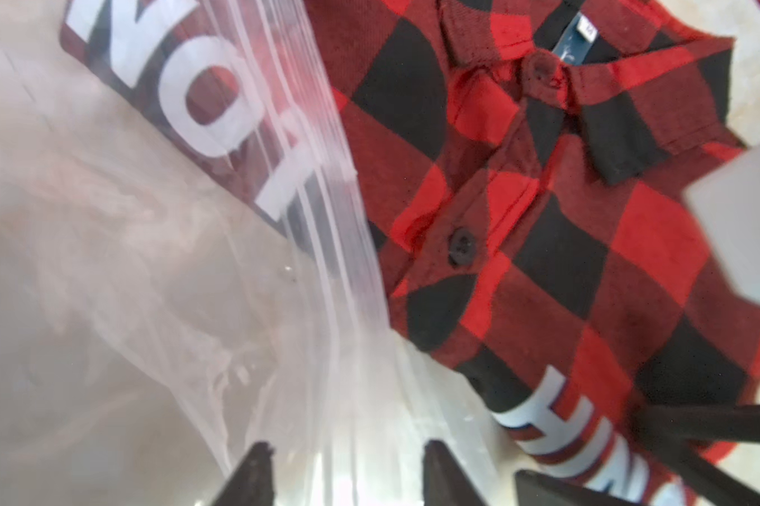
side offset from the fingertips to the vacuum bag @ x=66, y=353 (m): left: 0.098
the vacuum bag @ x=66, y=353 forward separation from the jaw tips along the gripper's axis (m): 0.039
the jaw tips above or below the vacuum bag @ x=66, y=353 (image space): below
